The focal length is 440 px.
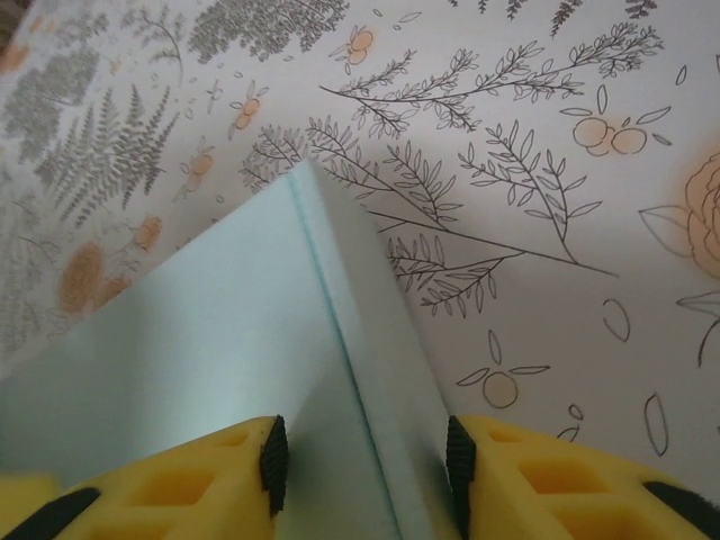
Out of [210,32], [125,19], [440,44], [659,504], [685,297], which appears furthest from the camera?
[125,19]

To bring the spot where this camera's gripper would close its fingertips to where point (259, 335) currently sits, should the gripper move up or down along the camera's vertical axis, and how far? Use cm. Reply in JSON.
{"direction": "up", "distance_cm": 1.9}

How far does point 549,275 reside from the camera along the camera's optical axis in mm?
119

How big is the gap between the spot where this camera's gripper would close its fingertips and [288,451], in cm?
1.8

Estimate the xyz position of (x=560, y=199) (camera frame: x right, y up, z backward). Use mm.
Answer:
(56, 20, -124)

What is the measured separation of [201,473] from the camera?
2.73 inches

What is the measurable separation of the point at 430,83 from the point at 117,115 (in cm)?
22.0

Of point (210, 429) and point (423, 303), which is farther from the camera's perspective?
point (423, 303)

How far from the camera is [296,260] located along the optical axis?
10.9 centimetres

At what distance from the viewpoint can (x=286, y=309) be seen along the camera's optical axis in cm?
10.7

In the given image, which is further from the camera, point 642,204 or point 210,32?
point 210,32

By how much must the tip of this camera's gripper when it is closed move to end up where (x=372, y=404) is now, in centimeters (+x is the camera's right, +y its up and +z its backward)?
(0.1, 0.8, 0.2)

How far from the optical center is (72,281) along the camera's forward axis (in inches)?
9.60

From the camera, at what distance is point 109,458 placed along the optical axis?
12.7cm

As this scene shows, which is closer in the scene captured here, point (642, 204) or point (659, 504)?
point (659, 504)

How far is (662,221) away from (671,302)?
2.1 centimetres

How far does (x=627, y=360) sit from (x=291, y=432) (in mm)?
81

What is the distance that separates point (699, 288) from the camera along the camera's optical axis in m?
0.101

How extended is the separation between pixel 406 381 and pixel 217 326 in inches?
2.06

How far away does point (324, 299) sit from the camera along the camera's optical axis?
0.102 metres

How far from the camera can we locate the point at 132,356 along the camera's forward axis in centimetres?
13.2

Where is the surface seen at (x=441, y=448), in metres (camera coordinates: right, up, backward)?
(0.018, -0.041, -0.101)

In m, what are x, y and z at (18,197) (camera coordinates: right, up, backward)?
(-0.253, 0.053, -0.319)

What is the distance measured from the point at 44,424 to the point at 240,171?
0.121 metres

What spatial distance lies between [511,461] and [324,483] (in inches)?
1.63

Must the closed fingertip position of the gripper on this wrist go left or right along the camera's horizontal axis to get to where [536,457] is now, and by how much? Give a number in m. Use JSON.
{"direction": "right", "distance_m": 0.027}

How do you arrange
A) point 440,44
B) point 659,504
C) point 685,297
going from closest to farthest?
point 659,504, point 685,297, point 440,44
